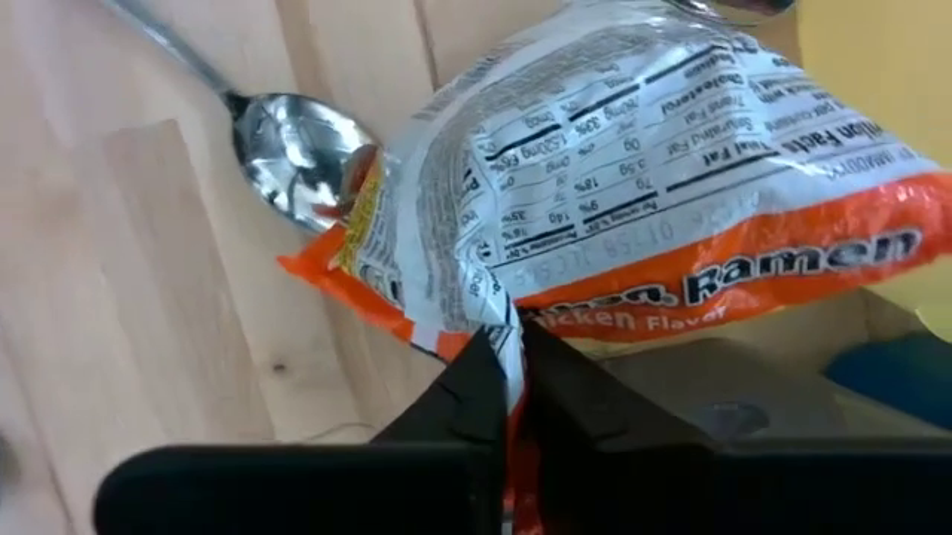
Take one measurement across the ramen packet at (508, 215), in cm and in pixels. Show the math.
Actual size ≈ 12.9 cm
Edge pixels: (312, 282), (842, 103)
Apparent size = √((842 - 312)² + (282 - 103)²) = 559 px
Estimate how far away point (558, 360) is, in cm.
8.4
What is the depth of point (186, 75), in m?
0.161
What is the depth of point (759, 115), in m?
0.090
